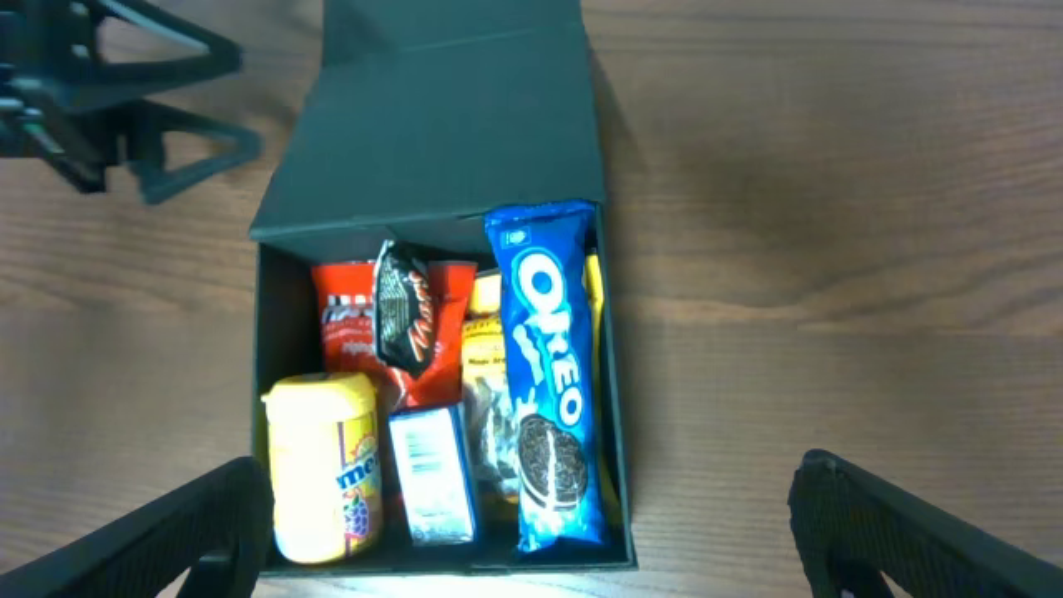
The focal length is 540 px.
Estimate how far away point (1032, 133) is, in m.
0.337
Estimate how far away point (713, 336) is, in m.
0.339
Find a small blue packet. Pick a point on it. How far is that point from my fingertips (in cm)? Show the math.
Where the fingertips would meet: pixel (525, 494), depth ≈ 9.5 cm
Small blue packet: pixel (537, 233), depth ≈ 27.3 cm
Forward = object depth − fingertip depth = 27.3 − 9.5 = 17.8 cm
Right of the fingertips ≈ 0.6 cm
Down from the fingertips ≈ -6.7 cm
Straight-line distance = √(forward² + right² + down²) = √(17.8² + 0.6² + (-6.7)²) = 19.0 cm
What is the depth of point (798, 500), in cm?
9.3
